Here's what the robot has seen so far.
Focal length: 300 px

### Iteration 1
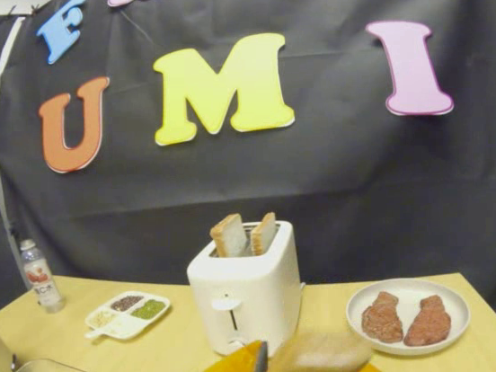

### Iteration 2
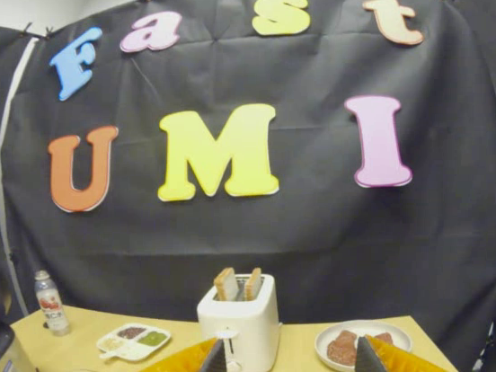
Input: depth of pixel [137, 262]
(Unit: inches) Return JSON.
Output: {"answer_in": 32.8}
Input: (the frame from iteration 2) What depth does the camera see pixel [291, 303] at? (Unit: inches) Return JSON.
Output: {"answer_in": 29.6}
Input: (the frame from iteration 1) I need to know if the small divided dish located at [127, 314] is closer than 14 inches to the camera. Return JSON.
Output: {"answer": false}
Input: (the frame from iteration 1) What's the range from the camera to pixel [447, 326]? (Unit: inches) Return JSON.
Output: {"answer_in": 11.7}
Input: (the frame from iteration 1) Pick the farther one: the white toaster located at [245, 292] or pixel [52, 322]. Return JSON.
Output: {"answer": "pixel [52, 322]"}
